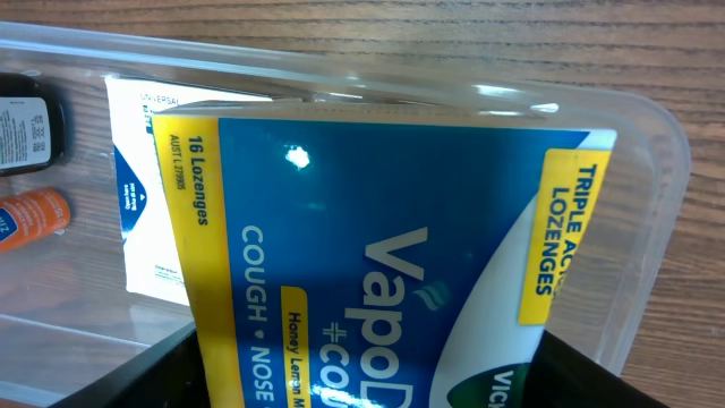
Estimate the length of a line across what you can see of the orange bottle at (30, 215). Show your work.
Real size ≈ 2.8 cm
Edge pixels: (25, 192), (37, 239)
Size in pixels = sqrt((37 - 25)^2 + (239 - 192)^2) = 49 px
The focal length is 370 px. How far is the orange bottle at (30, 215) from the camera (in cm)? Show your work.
Depth = focal length * real size / size in pixels = 370 * 2.8 / 49 = 21.1 cm
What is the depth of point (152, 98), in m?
0.157
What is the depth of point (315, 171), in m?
0.061
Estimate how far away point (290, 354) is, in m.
0.073
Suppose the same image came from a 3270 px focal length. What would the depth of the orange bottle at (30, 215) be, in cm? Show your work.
Depth = focal length * real size / size in pixels = 3270 * 2.8 / 49 = 186.9 cm
